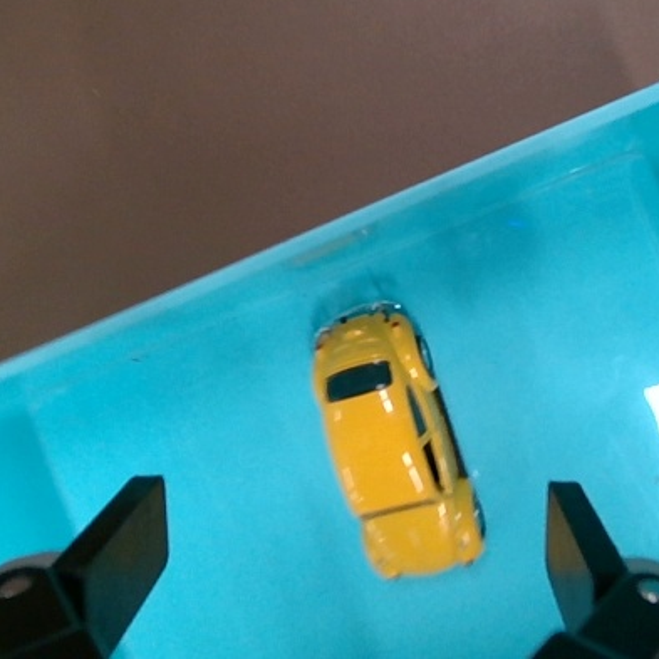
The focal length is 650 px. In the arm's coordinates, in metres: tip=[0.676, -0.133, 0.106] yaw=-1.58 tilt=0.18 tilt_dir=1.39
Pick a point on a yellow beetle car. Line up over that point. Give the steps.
Yellow beetle car: pixel (398, 461)
Where the gripper would land: (410, 403)
Error right in the image ≈ -0.004 m
Error up in the image ≈ -0.022 m
Image right, in the arm's axes = (cos(yaw), sin(yaw)) = (cos(-1.58), sin(-1.58)) = (-0.009, -1.000)
Image up, in the arm's axes = (-sin(yaw), cos(yaw)) = (1.000, -0.009)
Move = error right × image right + error up × image up = -0.004 × (-0.009, -1.000) + (-0.022) × (1.000, -0.009) = (-0.022, 0.004) m
New position = tip + move = (0.676, -0.133) + (-0.022, 0.004) = (0.654, -0.129) m
Length of the move = √((-0.022)² + 0.004²) = 0.022 m
Lined up before the move (within 0.02 m)? 0.022 ≥ 0.02, so no
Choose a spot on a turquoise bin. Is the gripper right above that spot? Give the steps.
Turquoise bin: pixel (629, 285)
Where the gripper would land: (410, 403)
Error right in the image ≈ 0.082 m
Error up in the image ≈ 0.040 m
Image right, in the arm's axes = (cos(yaw), sin(yaw)) = (cos(-1.58), sin(-1.58)) = (-0.009, -1.000)
Image up, in the arm's axes = (-sin(yaw), cos(yaw)) = (1.000, -0.009)
Move = error right × image right + error up × image up = 0.082 × (-0.009, -1.000) + 0.040 × (1.000, -0.009) = (0.039, -0.082) m
New position = tip + move = (0.676, -0.133) + (0.039, -0.082) = (0.715, -0.215) m
Length of the move = √(0.039² + (-0.082)²) = 0.091 m
Lined up (within 0.02 m)? 0.091 ≥ 0.02, so no
